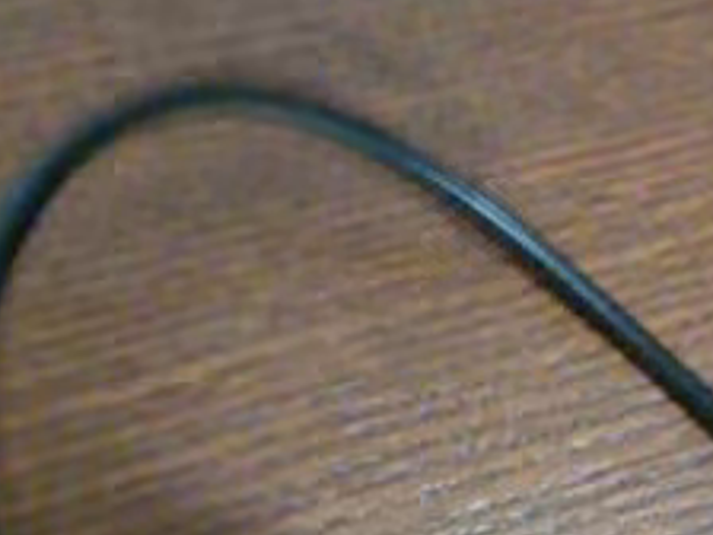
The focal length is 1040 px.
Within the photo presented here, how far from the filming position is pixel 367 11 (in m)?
0.140

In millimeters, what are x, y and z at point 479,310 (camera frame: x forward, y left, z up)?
(129, -15, -5)

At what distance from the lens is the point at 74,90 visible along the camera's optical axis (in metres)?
0.125

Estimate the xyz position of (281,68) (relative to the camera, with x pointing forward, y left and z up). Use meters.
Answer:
(0.134, 0.010, 0.025)

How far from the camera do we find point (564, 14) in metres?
0.149

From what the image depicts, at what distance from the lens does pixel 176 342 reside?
0.385ft

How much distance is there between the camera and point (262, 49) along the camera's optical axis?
134 millimetres

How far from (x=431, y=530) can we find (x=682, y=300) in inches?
1.85

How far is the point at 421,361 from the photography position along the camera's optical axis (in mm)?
124

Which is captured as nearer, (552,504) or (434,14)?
(552,504)

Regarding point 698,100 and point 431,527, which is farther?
point 698,100

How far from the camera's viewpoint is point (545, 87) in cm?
14.4

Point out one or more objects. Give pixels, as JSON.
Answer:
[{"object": "cable", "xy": [405, 160]}]

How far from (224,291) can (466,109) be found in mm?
42

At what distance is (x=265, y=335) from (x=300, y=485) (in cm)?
1.8

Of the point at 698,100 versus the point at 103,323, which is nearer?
the point at 103,323

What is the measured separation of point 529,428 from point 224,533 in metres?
0.039

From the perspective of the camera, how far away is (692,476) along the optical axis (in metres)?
0.128
